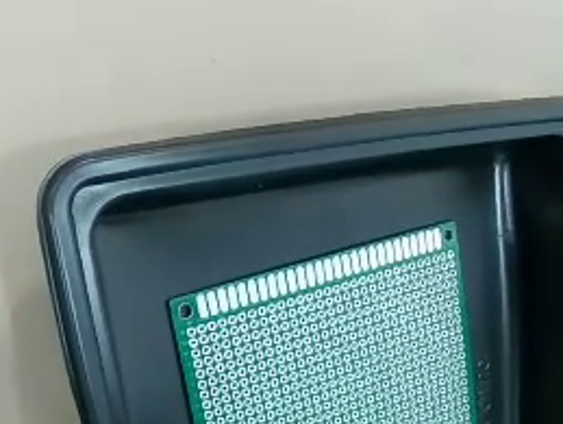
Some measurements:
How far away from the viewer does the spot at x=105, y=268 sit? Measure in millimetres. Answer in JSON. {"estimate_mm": 159}
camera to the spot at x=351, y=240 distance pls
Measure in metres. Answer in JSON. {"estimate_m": 0.188}
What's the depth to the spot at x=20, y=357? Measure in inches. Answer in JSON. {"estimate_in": 6.1}
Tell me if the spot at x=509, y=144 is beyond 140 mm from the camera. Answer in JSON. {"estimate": true}
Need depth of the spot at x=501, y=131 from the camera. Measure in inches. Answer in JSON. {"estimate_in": 6.9}
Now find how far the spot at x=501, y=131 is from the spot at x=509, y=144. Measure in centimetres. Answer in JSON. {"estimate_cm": 2.5}
